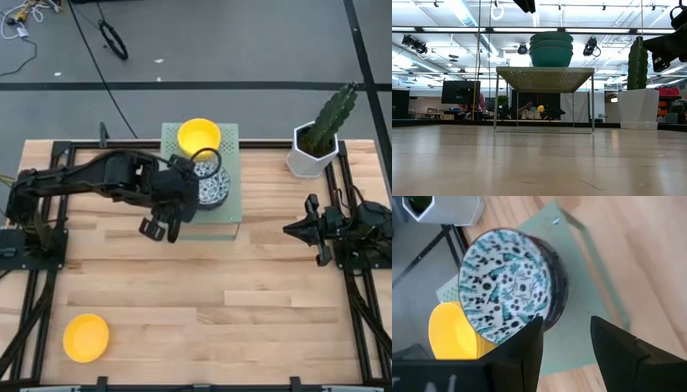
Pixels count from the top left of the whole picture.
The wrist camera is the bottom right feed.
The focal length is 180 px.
Prompt: Right or left: which way to slide the gripper toward the patterned bowls near 507,284?
Response: From the hand's current position, the patterned bowls near 507,284 are to the left.

Prompt: what's the forward distance to the patterned bowls near 507,284 from the fingertips along the gripper's axis
[m]
Response: The remaining forward travel before the fingers are even with the patterned bowls near 507,284 is 0.124 m.

